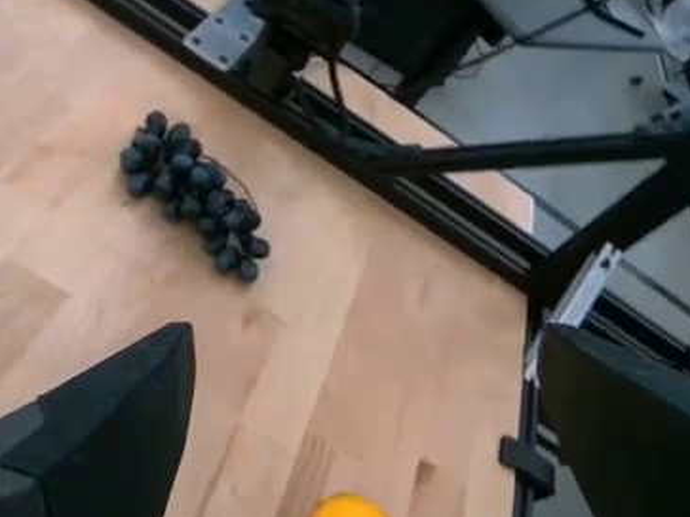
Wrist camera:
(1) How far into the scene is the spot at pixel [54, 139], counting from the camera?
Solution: 46.1 centimetres
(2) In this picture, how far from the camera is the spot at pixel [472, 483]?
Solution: 49.0 centimetres
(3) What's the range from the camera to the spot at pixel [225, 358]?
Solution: 43.5 centimetres
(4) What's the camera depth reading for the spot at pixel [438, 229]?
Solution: 64.8 centimetres
